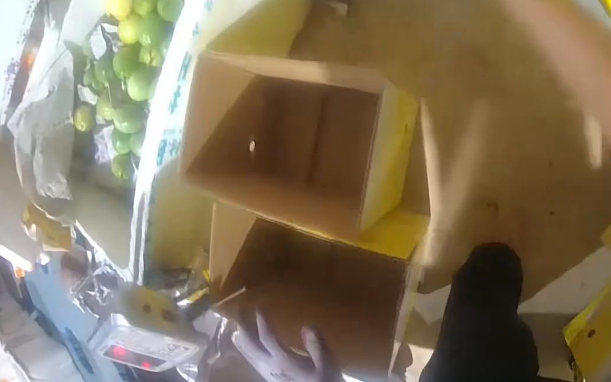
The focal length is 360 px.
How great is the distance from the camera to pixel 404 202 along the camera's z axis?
2.026ft

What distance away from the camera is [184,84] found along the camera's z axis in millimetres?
470

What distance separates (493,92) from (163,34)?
59.2 centimetres

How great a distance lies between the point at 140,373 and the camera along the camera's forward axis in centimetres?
90.5

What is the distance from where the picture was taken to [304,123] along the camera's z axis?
2.210 feet

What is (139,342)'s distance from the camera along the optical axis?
44.8 centimetres

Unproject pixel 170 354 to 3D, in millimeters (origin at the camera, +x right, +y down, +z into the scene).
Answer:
(-220, 254, 485)

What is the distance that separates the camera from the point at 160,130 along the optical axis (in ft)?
1.569

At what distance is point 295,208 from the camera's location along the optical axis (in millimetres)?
723

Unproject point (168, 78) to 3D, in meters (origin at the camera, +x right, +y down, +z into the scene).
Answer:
(-0.196, -0.143, 0.456)

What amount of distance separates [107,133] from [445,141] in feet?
2.171

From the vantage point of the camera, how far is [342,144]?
0.674 m

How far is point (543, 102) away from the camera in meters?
0.505

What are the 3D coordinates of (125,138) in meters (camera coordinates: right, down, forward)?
(-0.352, -0.080, 0.626)
